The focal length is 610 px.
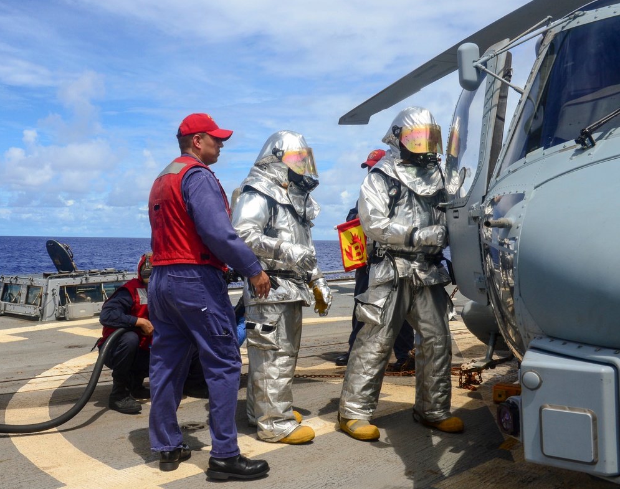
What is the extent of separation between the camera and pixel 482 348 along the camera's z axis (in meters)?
7.30

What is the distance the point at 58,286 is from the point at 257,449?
653 centimetres

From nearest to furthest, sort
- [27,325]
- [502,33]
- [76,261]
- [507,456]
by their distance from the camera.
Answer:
[507,456], [502,33], [27,325], [76,261]

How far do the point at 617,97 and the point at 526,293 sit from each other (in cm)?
105

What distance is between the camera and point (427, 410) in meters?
4.06

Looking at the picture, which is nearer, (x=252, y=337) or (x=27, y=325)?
(x=252, y=337)

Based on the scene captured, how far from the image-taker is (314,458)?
3.56 metres

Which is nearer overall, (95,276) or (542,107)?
(542,107)

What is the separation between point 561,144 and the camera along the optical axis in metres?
2.60

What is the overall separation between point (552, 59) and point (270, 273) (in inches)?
81.5

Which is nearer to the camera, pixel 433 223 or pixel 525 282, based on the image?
pixel 525 282

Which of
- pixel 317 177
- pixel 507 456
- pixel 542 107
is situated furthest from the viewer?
pixel 317 177

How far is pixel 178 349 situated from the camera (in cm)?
338

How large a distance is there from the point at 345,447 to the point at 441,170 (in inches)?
76.1

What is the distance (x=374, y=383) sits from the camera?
3.99m

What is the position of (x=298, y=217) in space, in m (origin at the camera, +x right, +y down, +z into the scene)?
(-0.08, -0.19, 4.23)

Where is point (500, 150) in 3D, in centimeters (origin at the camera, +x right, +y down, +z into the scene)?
(102, -51, 327)

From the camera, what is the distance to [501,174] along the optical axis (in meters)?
2.92

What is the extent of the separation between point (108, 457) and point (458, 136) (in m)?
2.88

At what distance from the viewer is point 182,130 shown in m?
3.45

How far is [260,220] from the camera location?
3.98 meters

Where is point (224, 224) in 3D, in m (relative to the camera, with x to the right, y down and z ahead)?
(-0.45, -0.10, 3.20)

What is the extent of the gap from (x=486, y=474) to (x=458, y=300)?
30.4ft
